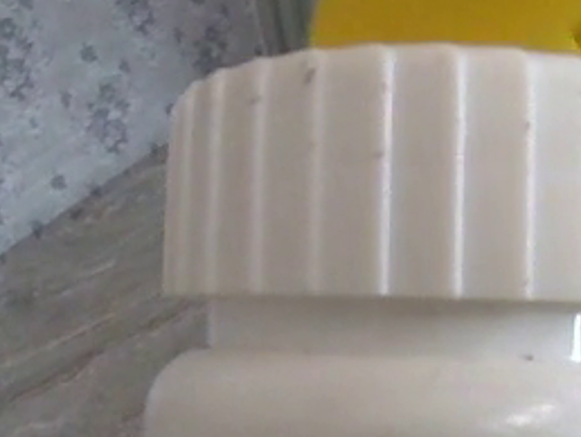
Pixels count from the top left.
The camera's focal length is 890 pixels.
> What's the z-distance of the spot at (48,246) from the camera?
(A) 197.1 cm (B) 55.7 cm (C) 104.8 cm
B
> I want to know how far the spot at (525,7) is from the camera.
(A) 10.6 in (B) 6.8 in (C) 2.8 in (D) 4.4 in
D
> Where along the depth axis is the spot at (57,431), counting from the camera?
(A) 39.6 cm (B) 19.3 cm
A
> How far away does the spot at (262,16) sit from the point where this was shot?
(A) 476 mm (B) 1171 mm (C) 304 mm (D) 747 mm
D
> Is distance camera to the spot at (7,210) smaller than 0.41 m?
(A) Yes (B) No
B
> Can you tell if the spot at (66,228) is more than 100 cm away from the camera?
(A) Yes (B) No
B
